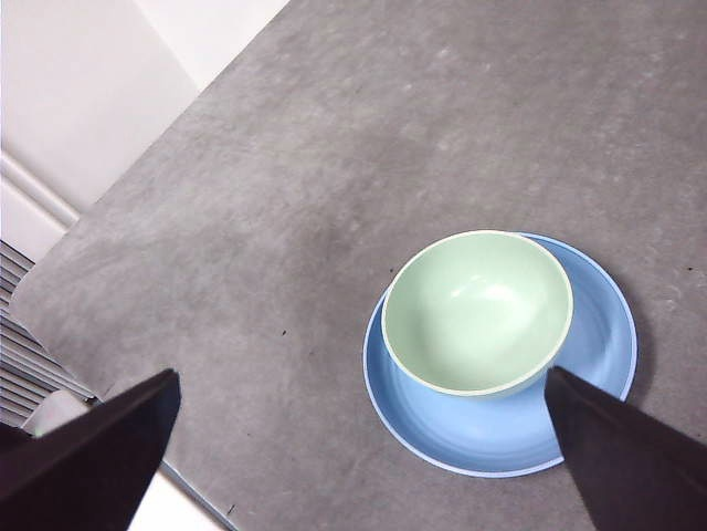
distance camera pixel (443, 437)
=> 0.364 metres
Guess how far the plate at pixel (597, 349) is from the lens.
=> 0.361 metres
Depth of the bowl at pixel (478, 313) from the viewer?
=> 0.410 metres
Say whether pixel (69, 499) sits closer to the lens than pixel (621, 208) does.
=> yep
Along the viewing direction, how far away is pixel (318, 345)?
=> 0.461 metres
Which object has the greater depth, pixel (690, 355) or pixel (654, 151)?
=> pixel (654, 151)
